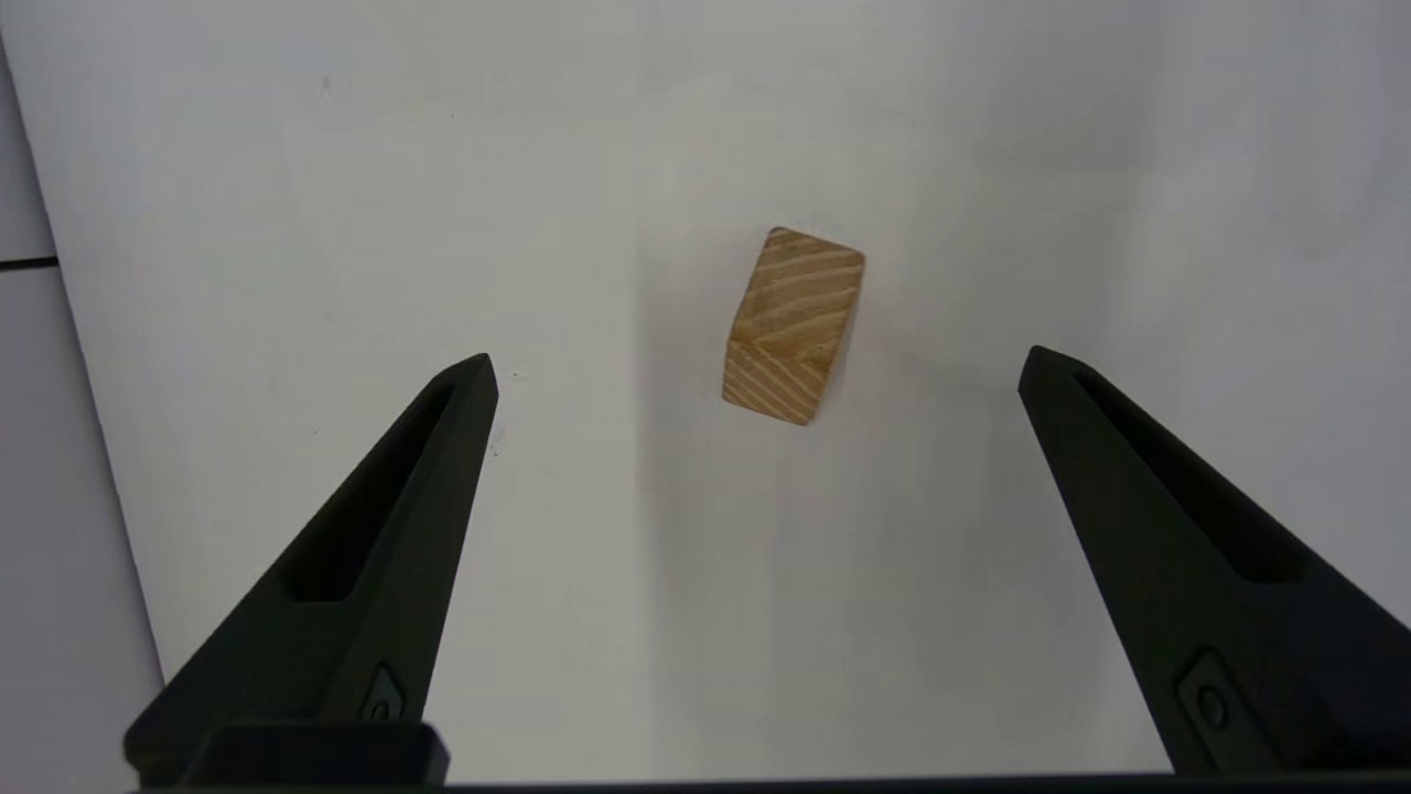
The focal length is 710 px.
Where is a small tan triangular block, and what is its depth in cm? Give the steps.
Location: (806, 282)
Edge pixels: (760, 411), (819, 239)
Apparent size = sqrt((819 - 760)**2 + (411 - 239)**2) = 182 px
Real size ~ 4.6 cm
Distance = focal length * real size / apparent size = 710 * 4.6 / 182 = 17.9 cm
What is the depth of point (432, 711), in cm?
25.4
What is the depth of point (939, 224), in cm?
17.0
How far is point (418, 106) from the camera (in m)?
0.188
